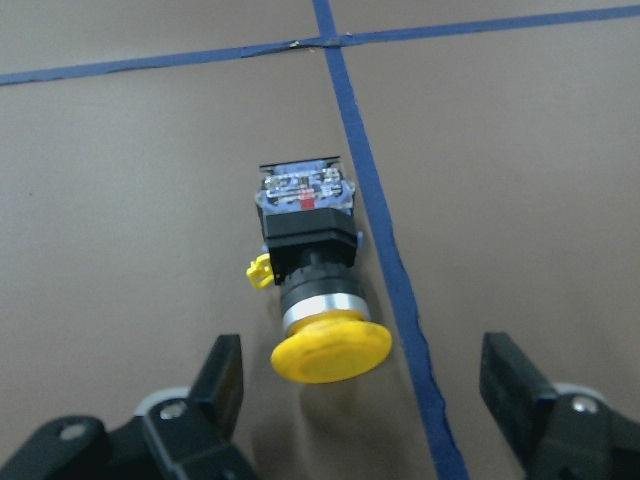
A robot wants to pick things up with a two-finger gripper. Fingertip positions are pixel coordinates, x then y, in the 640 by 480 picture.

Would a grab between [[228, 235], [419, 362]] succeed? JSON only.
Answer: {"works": true}

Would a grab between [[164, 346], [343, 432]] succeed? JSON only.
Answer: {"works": false, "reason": "slips"}

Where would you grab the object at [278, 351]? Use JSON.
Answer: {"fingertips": [[222, 288], [386, 266]]}

